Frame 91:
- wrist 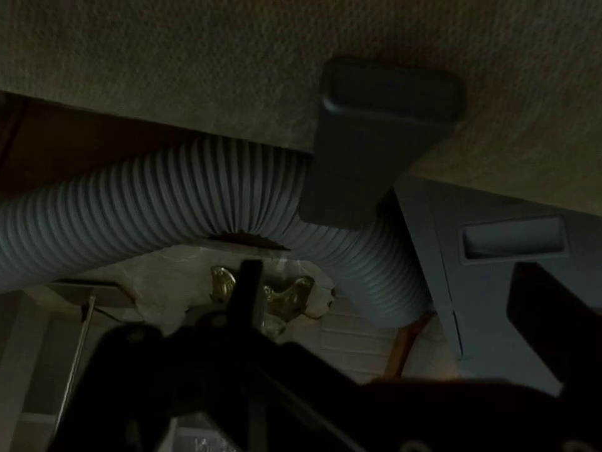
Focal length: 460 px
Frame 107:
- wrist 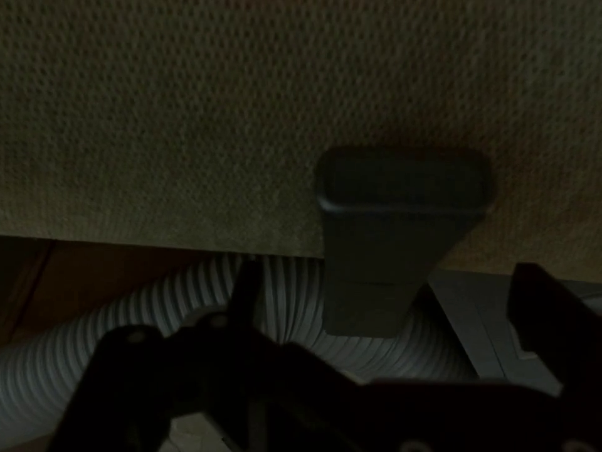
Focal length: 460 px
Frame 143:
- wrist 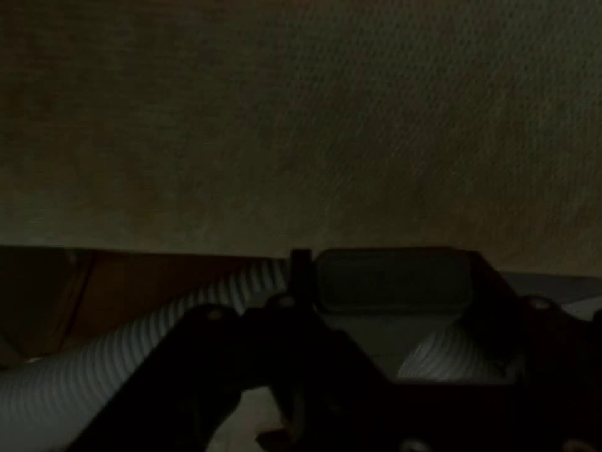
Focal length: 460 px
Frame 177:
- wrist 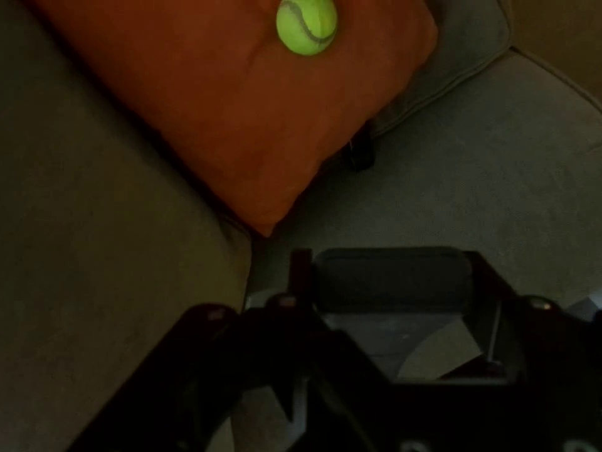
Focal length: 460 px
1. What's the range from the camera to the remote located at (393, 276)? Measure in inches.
about 5.7 inches
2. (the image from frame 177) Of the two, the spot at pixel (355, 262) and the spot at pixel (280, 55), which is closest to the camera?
the spot at pixel (355, 262)
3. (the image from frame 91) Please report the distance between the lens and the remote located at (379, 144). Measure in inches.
about 7.7 inches
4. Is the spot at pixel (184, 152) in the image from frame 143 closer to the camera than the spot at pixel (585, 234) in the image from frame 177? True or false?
true
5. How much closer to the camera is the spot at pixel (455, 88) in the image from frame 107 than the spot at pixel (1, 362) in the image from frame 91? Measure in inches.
44.9 inches
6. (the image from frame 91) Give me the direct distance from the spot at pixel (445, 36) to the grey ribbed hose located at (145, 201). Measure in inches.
about 18.2 inches
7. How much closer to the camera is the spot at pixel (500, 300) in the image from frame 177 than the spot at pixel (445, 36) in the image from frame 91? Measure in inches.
2.1 inches
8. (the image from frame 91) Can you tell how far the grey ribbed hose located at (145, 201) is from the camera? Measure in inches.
about 22.4 inches
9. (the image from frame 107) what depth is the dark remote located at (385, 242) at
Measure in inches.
about 6.5 inches
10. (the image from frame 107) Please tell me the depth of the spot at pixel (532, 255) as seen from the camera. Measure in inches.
about 8.9 inches
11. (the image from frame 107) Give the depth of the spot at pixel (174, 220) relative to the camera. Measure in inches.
about 8.3 inches
